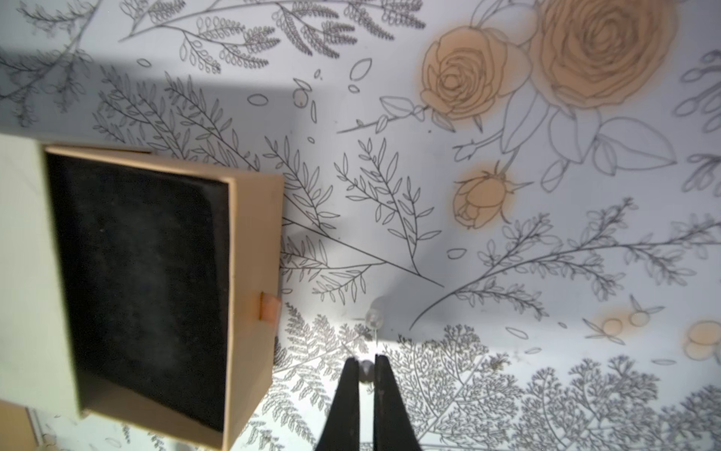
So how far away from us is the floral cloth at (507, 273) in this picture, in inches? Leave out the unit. 3.7
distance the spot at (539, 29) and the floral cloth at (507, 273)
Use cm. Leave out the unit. 7.5
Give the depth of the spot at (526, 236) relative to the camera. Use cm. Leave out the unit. 9.1
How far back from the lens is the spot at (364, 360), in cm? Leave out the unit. 11.1
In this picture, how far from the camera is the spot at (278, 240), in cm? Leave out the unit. 9.8
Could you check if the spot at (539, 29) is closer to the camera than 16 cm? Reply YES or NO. YES
